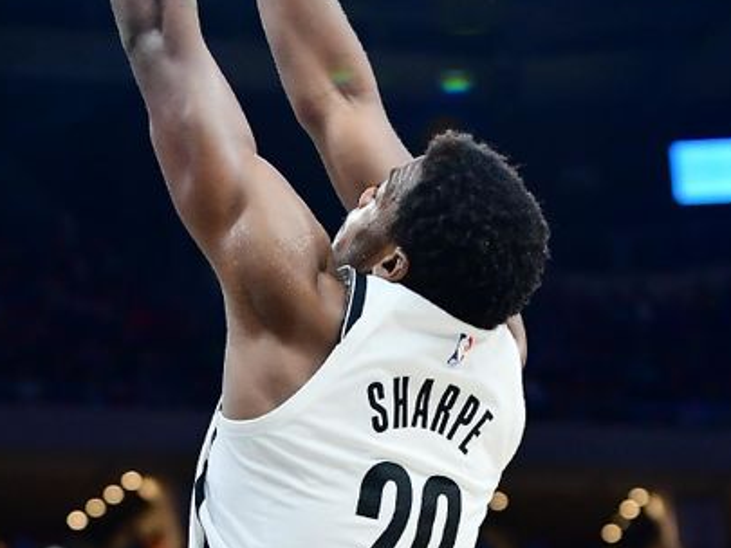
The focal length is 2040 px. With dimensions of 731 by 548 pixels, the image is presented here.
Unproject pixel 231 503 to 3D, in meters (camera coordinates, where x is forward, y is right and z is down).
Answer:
(3.40, -0.22, 0.38)

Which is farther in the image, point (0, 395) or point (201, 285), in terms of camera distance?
point (201, 285)

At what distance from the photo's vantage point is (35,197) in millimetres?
29691

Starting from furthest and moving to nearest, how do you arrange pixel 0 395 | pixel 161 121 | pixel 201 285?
1. pixel 201 285
2. pixel 0 395
3. pixel 161 121

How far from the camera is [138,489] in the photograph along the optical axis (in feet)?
87.4

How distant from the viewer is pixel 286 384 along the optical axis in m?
3.35

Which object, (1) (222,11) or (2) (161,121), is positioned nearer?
(2) (161,121)

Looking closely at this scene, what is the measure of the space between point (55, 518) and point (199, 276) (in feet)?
13.5

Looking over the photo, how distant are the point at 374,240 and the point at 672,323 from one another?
2505cm

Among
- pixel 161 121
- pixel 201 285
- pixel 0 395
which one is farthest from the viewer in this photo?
pixel 201 285

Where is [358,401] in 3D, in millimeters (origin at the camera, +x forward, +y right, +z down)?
(3363, -12, 210)

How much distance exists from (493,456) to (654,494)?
79.2 feet

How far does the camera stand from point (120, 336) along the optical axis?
84.4 ft

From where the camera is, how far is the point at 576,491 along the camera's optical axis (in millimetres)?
27398

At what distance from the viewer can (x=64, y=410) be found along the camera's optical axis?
2405 cm

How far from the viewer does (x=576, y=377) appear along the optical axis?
27.1 metres

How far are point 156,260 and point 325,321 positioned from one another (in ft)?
87.7

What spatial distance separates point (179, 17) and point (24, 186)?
26.9 m

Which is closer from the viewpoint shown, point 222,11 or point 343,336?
point 343,336

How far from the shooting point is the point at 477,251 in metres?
3.38

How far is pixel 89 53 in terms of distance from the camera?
2889cm

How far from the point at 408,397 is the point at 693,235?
2716 centimetres

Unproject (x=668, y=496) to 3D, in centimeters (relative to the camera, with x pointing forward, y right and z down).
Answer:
(2662, 396, 291)
